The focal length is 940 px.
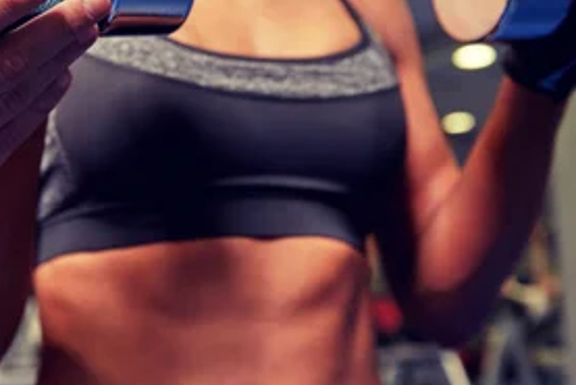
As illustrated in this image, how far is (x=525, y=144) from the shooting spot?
63cm

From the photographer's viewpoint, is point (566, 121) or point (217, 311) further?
point (566, 121)

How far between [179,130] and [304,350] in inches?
6.0

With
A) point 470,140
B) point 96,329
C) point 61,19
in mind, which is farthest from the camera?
point 470,140

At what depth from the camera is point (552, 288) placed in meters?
4.30

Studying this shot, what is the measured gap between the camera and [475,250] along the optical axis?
66cm

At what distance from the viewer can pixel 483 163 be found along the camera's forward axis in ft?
2.12

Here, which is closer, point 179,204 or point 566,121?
point 179,204

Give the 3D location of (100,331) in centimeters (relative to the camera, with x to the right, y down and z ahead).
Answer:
(-11, 8, 55)

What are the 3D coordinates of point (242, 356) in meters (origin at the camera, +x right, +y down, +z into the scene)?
(-0.03, 0.10, 0.56)

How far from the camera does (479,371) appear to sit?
381 centimetres

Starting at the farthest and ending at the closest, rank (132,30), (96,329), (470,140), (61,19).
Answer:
(470,140) → (96,329) → (132,30) → (61,19)

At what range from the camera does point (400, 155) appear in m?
0.65

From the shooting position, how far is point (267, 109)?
1.89 feet

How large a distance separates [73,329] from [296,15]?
0.86 feet

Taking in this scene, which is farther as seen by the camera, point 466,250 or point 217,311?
point 466,250

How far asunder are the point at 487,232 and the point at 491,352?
3.29 metres

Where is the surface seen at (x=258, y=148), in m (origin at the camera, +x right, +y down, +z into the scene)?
(-0.02, -0.03, 0.57)

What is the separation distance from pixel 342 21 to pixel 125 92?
19 cm

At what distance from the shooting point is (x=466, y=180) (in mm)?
656

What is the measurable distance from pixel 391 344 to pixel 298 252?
6.87 ft

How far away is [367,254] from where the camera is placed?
2.16 ft

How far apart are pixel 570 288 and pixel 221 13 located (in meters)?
2.90
